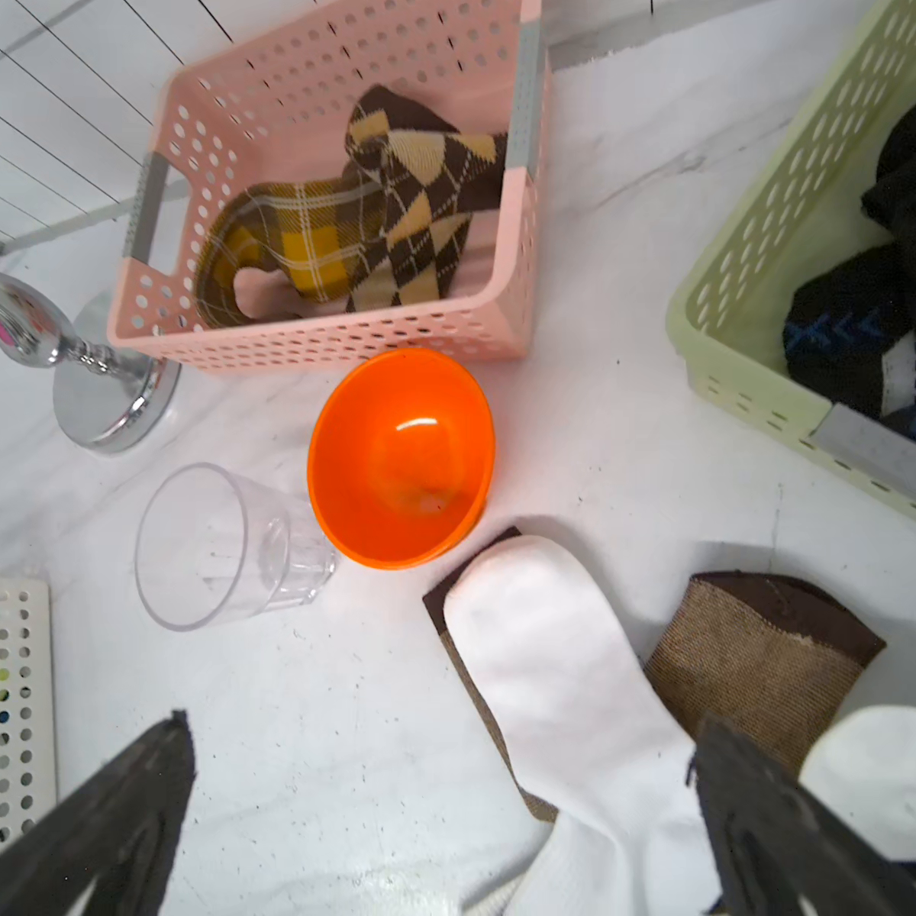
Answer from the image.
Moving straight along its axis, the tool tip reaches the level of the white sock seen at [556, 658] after 13 cm.
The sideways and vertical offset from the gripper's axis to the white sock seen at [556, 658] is 6 cm right and 11 cm down.
